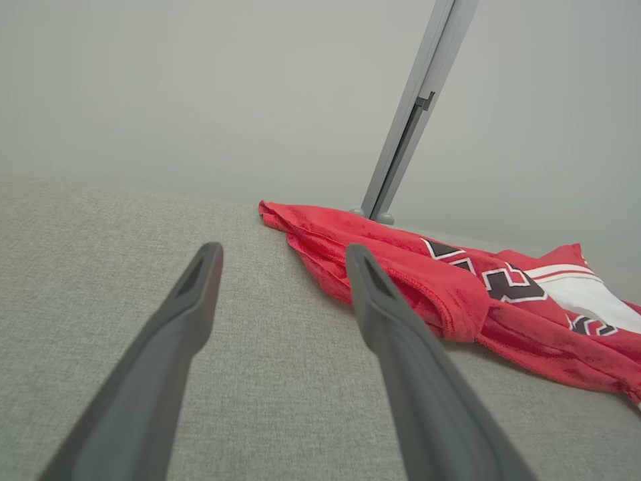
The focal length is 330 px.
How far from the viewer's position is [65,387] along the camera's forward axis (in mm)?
165

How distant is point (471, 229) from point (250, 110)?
571 millimetres

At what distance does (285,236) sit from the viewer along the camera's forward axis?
1.100 ft

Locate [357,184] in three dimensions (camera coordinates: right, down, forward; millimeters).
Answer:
(78, -120, 704)

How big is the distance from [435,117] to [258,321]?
570 millimetres

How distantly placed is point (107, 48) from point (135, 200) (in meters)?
0.362

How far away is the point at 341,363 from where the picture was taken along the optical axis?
223 millimetres

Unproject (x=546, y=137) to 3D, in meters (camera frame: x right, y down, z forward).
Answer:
(0.461, -0.210, 0.687)

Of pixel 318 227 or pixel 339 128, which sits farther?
pixel 339 128

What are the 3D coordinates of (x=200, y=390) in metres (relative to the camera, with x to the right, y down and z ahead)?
(-0.068, 0.086, 0.184)

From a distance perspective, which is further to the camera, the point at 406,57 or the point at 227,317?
the point at 406,57

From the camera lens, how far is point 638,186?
775mm

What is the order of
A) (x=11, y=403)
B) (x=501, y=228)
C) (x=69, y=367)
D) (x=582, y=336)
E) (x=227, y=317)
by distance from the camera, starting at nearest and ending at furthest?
(x=11, y=403), (x=69, y=367), (x=227, y=317), (x=582, y=336), (x=501, y=228)

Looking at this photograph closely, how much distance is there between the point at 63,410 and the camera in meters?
0.157

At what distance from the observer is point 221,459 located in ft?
0.524

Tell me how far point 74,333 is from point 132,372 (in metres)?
0.179

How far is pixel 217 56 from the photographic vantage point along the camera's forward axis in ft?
1.759

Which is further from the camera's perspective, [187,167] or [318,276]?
[187,167]

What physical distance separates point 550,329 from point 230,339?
23.2 centimetres

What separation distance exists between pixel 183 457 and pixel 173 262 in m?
0.150

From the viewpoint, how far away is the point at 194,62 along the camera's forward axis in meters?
0.537

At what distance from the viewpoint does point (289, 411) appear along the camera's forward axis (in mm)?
187

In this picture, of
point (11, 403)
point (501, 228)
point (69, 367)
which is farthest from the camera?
point (501, 228)
